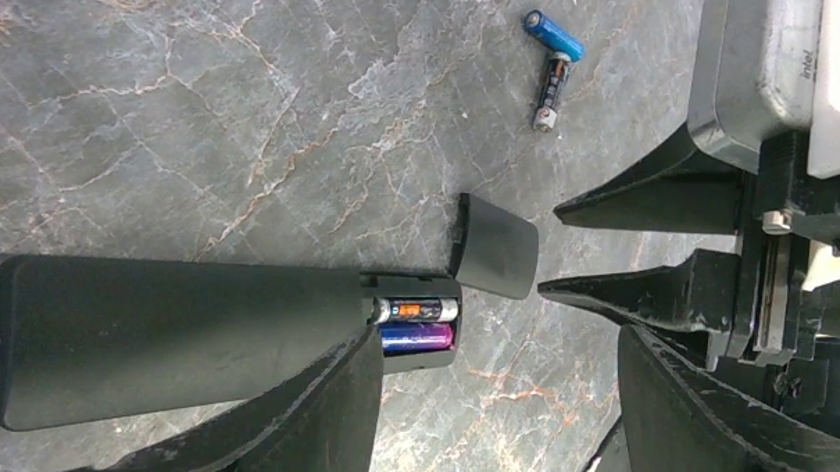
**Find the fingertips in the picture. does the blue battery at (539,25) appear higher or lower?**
higher

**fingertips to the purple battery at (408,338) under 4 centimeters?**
no

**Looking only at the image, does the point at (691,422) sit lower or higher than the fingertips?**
lower

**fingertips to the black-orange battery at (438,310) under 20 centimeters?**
yes

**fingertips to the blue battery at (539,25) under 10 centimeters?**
no

